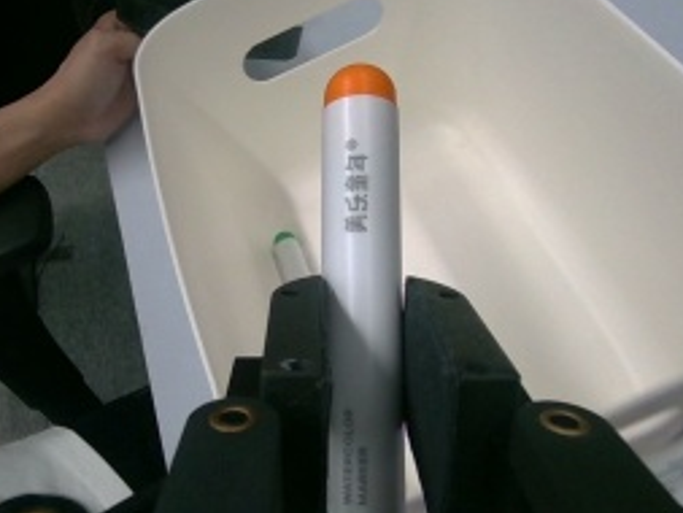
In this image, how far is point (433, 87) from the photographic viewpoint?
37.1cm

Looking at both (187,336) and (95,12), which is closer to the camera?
(187,336)

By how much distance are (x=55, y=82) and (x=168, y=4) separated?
103 millimetres

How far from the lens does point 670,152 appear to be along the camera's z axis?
0.740ft

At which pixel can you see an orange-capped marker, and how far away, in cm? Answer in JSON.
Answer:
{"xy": [360, 265], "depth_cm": 10.6}

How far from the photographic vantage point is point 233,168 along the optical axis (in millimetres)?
354

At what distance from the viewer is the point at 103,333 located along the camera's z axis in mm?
1233

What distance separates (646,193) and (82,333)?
1.229 meters

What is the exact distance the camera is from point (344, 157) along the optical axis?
11.6 centimetres

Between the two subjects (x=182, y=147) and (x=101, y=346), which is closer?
(x=182, y=147)

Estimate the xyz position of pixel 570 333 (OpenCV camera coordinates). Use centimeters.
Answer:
(11.5, 3.9, 30.0)

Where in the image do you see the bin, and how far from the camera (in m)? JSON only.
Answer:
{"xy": [681, 160], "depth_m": 0.222}

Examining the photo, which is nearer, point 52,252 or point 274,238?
point 274,238

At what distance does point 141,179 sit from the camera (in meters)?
0.442

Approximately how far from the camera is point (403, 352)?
0.343 feet

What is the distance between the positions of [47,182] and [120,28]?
4.293 ft

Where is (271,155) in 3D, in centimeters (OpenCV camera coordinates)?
(-4.5, -6.4, 37.5)

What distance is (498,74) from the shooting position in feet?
1.103

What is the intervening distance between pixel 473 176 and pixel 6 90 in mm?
394
